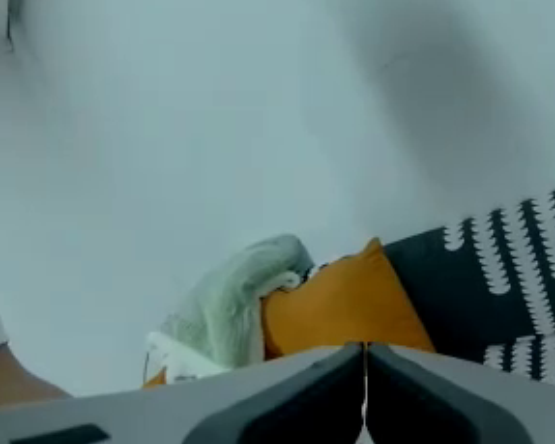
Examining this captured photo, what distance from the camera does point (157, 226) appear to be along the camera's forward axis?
1340 millimetres

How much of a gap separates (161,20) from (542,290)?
1.191m

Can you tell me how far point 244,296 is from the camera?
0.767m

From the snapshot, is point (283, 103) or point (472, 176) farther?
point (283, 103)

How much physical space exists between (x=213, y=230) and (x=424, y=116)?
814mm

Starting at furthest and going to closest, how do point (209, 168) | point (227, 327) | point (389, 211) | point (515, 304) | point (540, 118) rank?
1. point (209, 168)
2. point (227, 327)
3. point (389, 211)
4. point (515, 304)
5. point (540, 118)

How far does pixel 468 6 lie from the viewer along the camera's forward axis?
33.8cm

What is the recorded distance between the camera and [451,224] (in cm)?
56.2

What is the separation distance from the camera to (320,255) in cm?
87.0

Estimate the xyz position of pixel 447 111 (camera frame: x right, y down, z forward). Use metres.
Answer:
(0.307, -0.208, 0.453)

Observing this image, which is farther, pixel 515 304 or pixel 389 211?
pixel 389 211

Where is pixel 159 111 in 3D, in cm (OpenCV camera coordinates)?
(-40.8, -36.1, 95.8)

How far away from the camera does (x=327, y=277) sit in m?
0.682

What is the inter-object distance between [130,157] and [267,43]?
2.818 feet

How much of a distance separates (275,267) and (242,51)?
1.903 feet

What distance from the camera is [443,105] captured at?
45.2 centimetres

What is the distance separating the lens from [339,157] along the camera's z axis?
2.130 feet

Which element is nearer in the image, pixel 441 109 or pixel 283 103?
pixel 441 109

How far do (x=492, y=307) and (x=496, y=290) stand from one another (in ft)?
0.156

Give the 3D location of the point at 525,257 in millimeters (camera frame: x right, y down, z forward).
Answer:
(467, 81, 430)

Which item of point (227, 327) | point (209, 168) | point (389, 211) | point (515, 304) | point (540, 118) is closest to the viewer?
point (540, 118)

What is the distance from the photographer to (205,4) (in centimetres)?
64.8

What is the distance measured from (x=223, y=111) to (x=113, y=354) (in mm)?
1363
